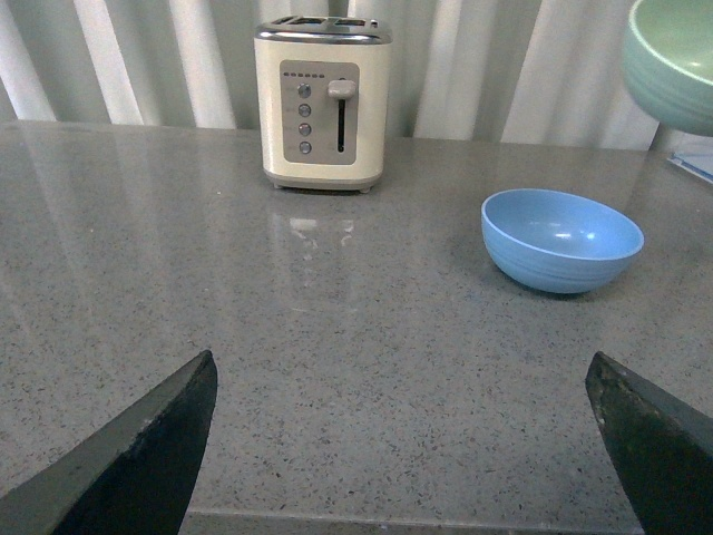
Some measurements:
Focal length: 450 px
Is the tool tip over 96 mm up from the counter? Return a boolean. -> True
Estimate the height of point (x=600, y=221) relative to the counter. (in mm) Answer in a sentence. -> Its height is 47 mm.
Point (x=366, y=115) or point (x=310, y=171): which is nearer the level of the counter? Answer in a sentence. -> It's point (x=310, y=171).
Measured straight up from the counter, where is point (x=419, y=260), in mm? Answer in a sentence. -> It's 0 mm up.
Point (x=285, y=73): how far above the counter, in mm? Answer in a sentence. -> It's 145 mm up.
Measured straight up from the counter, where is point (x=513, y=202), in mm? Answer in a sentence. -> Its height is 50 mm.
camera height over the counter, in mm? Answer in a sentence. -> It's 217 mm up.
